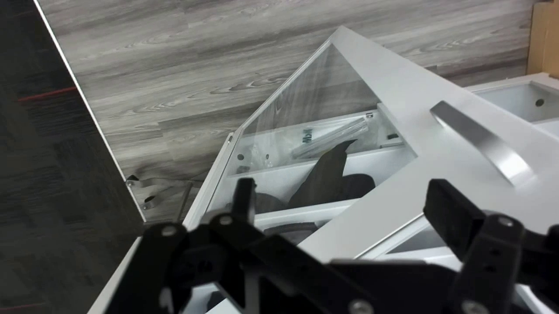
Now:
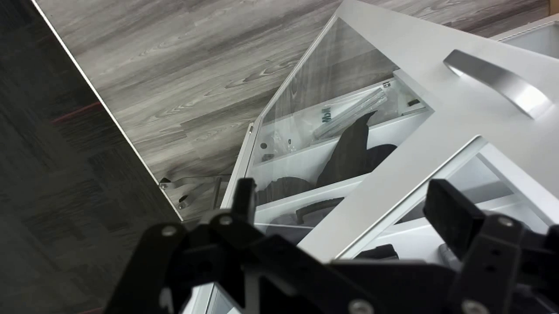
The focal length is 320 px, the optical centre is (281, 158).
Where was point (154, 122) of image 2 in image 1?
[131, 116]
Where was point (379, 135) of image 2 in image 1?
[356, 164]
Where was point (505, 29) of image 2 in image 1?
[484, 80]
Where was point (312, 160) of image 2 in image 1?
[287, 179]
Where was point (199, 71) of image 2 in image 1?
[186, 73]
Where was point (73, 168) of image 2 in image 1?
[35, 151]
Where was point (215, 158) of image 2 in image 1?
[188, 163]
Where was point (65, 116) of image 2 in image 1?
[36, 96]
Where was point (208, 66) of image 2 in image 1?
[196, 70]
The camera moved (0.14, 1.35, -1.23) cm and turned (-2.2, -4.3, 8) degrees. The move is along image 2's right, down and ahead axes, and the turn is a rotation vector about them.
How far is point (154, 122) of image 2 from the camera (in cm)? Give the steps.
Same point in image 1: (131, 116)
Lens distortion: small
With the camera's turn undone = (131, 116) rotated by (2.2, 4.3, -8) degrees = (154, 124)
Shift in y = 124 - 122 = 2 px, too small to triangulate
Estimated depth ≈ 152.8 cm
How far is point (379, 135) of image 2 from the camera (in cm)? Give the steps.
Same point in image 1: (356, 164)
Lens distortion: small
With the camera's turn undone = (356, 164) rotated by (2.2, 4.3, -8) degrees = (381, 139)
Shift in y = 139 - 135 = 4 px, too small to triangulate
Estimated depth ≈ 102.6 cm
